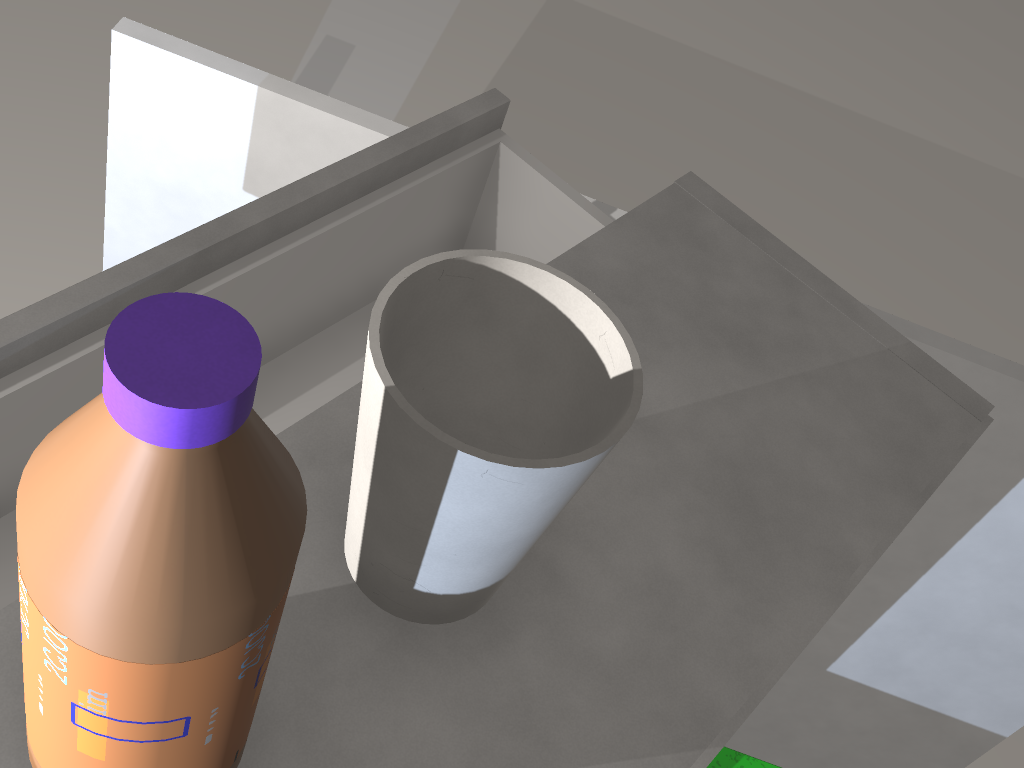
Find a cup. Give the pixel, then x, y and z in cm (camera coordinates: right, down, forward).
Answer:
(491, 391), at (-0.7, 0.3, 41.6)

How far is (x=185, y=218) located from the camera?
1.068 metres

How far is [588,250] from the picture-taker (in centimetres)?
56.6

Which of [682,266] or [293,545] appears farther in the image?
[682,266]

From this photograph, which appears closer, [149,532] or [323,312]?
[149,532]

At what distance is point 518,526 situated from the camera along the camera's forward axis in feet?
1.186

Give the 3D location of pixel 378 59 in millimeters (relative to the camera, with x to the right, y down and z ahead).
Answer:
(-312, -759, 2844)

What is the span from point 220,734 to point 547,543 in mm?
164

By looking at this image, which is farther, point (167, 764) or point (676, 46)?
point (676, 46)

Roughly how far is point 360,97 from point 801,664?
182.1 centimetres

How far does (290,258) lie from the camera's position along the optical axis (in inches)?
22.45

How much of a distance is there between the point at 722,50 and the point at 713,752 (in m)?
3.098

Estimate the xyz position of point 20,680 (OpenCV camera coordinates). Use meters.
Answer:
(-0.149, 0.090, 0.368)

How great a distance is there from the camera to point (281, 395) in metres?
0.614

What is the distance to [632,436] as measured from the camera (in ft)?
1.640

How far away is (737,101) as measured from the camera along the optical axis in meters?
3.156

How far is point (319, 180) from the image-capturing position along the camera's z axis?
0.571 m

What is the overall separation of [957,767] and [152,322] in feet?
4.524
